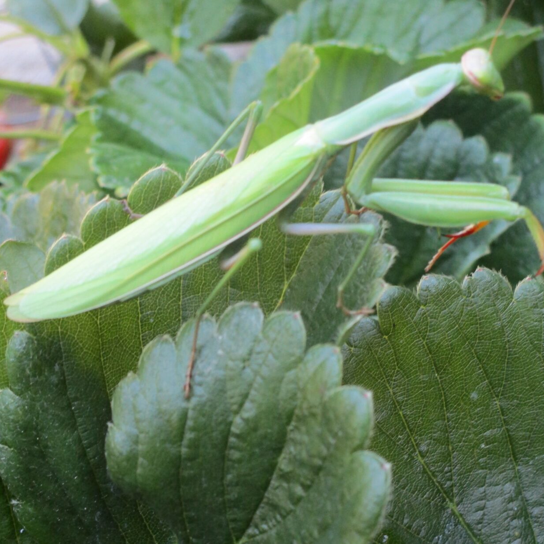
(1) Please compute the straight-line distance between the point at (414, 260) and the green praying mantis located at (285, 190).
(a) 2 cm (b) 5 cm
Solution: b
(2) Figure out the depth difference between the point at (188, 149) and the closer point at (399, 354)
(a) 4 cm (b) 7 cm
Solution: b
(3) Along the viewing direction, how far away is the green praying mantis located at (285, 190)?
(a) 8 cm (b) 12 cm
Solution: b
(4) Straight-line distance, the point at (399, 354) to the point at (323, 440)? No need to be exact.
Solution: 2 cm
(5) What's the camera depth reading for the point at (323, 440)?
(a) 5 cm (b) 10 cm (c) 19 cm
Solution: b
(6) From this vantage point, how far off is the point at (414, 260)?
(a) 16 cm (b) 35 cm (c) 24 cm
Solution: a
